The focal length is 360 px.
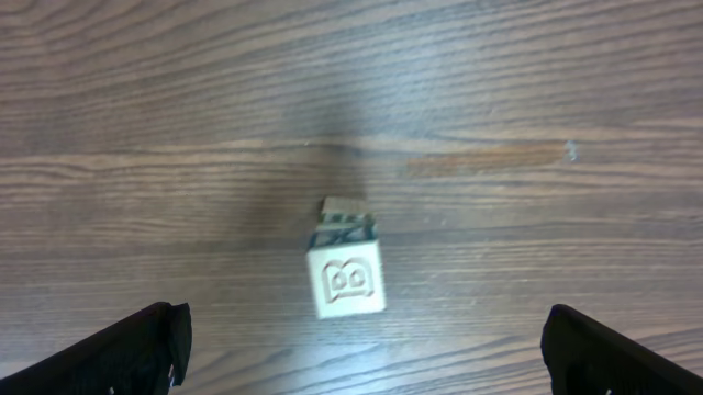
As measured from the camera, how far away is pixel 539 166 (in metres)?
0.262

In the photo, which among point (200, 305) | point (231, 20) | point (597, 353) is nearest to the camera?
point (597, 353)

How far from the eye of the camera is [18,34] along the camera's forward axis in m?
0.242

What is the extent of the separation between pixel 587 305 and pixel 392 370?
16.3 cm

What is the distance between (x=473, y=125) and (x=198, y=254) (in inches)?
8.85

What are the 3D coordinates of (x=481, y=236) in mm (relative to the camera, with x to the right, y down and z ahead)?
(98, 29, 270)

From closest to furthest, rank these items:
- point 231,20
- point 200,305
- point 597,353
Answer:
point 597,353
point 231,20
point 200,305

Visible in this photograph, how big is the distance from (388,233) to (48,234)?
0.254 meters

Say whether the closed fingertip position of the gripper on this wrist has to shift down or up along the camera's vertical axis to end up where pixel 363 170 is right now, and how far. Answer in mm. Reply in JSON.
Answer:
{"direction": "up", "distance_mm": 54}

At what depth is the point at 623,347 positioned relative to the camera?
0.069 meters

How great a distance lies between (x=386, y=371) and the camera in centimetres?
28.8

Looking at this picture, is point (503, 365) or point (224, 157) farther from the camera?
point (503, 365)

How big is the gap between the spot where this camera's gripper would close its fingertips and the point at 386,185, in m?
0.174

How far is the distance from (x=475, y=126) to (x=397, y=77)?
2.61 inches

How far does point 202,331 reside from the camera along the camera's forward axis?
279mm

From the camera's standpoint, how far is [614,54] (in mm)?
249

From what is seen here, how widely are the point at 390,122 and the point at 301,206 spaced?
3.51 inches

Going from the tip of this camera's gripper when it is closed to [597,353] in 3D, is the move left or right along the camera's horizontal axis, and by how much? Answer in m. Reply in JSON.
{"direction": "right", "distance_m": 0.052}

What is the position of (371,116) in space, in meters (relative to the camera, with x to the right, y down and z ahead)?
(0.014, -0.058, 0.254)

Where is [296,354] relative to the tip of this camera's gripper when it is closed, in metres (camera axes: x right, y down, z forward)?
(-0.044, 0.091, 0.189)

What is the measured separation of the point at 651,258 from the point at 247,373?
0.332 metres

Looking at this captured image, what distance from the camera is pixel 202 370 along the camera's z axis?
28.5cm

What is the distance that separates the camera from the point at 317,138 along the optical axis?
0.256 metres

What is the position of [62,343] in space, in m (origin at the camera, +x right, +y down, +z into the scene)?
(-0.230, 0.115, 0.279)

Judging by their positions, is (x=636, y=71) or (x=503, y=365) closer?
(x=636, y=71)

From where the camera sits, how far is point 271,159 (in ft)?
0.846

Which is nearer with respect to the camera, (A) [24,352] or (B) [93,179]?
(B) [93,179]
